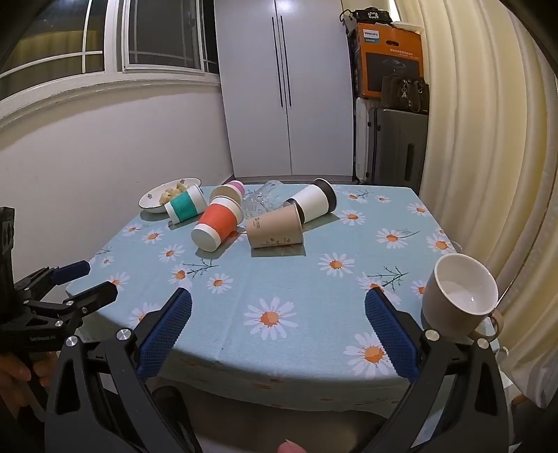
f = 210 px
Which way, right or left in the image, would the teal-banded cup near (190, 203) be shoved if the brown paper cup near (279, 227) were pushed straight into it?
Left
Of the brown paper cup near (279, 227) and the teal-banded cup near (190, 203), how many sit further left in the photo than the teal-banded cup near (190, 203): none or one?
None
